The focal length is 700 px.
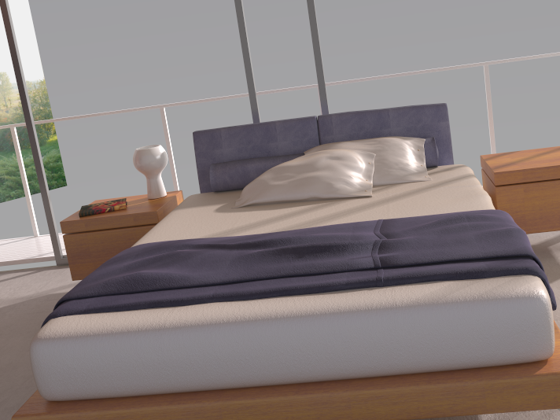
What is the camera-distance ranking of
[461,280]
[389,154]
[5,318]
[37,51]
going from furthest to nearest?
[37,51], [5,318], [389,154], [461,280]

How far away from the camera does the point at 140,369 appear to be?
2464 millimetres

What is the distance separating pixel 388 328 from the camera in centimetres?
231

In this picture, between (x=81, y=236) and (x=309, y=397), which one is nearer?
(x=309, y=397)

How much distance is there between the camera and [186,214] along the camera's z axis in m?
4.06

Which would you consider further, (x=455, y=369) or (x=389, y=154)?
(x=389, y=154)

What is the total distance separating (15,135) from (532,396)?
509cm

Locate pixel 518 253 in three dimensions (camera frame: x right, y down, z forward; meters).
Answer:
(0.87, 0.16, 2.52)

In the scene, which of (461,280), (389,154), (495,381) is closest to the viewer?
(495,381)

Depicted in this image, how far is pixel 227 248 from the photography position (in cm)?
311

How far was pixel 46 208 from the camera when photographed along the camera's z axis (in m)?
5.42

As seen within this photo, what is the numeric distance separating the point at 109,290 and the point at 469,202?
1.73 metres

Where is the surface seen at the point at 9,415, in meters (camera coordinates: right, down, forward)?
(-1.21, 0.92, 3.23)

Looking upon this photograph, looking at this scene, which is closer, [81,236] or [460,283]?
[460,283]

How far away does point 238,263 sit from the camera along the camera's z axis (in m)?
2.88

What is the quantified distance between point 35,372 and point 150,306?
1.49ft

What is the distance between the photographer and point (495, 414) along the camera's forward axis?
2608 mm

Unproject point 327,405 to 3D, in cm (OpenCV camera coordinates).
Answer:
(16, 65, 236)

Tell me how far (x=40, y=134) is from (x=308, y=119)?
20634mm

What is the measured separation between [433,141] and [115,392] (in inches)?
101

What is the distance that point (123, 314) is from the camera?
261cm

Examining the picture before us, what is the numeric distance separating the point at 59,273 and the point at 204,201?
5.43 feet

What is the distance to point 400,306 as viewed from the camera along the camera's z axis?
2311 mm
